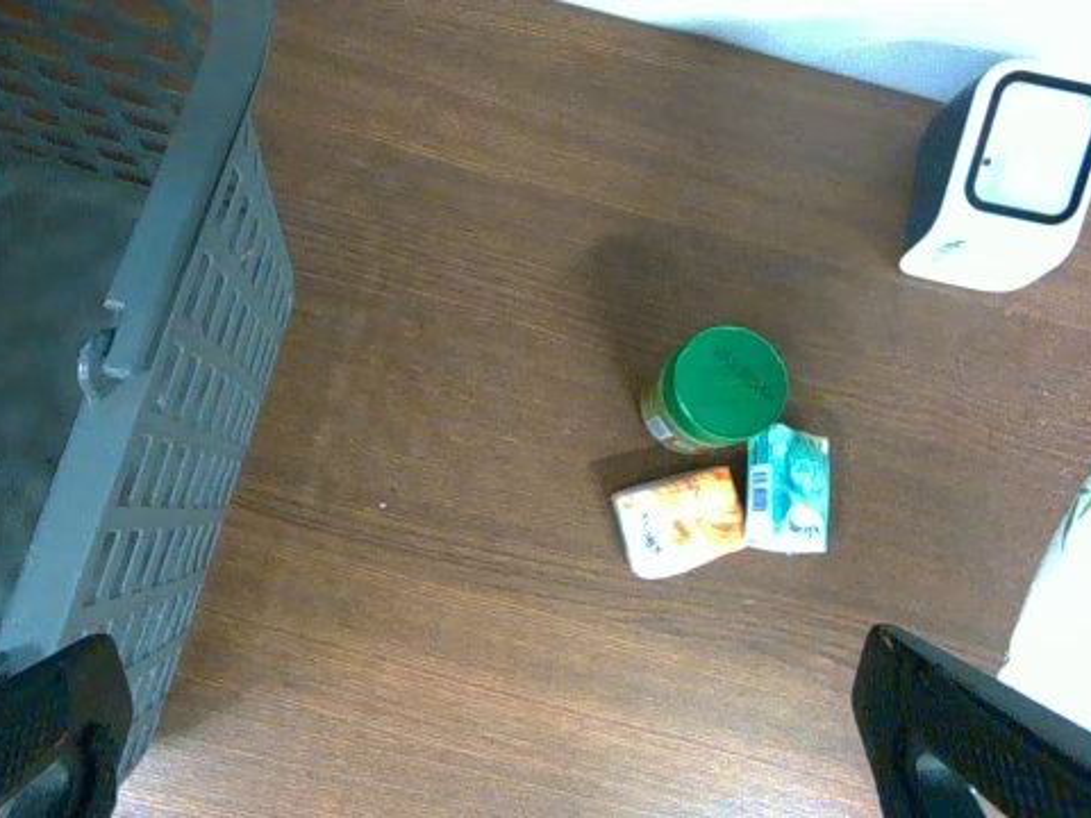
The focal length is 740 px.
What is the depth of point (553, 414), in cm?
49.9
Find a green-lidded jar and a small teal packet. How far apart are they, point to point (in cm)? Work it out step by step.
Green-lidded jar: pixel (714, 398), depth ≈ 42.0 cm
Small teal packet: pixel (785, 510), depth ≈ 45.5 cm
Difference in the image plane ≈ 8.7 cm
Depth difference = 45.5 − 42.0 = 3.5 cm
Total distance = √(difference in the image plane² + depth difference²) = √(8.7² + 3.5²) = 9.4 cm
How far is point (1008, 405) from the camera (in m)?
0.518
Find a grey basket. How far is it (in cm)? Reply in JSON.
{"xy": [32, 280], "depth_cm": 48.4}
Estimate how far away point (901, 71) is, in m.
0.534
